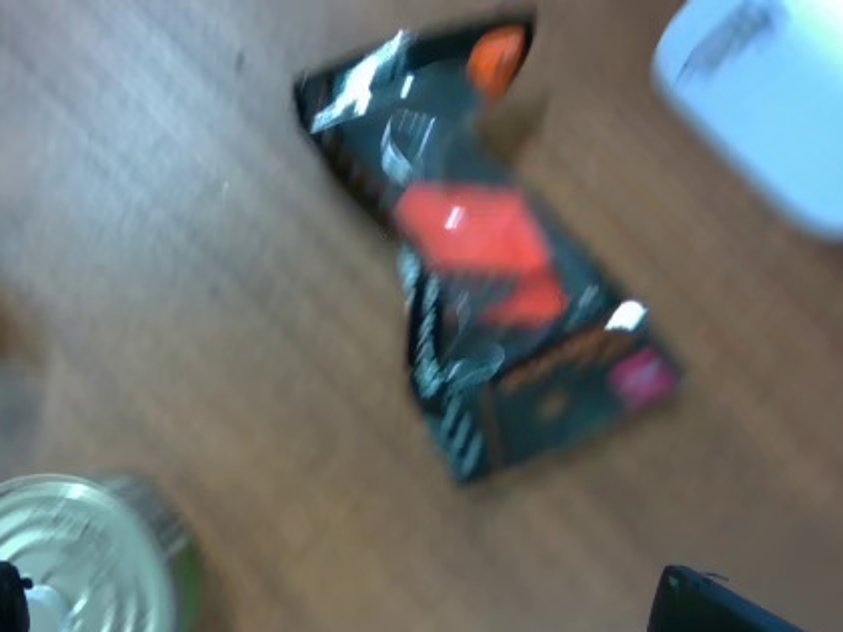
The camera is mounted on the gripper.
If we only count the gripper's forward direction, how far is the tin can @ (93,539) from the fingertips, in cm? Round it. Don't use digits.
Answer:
Seven centimetres.
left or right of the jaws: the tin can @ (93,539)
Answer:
Left.
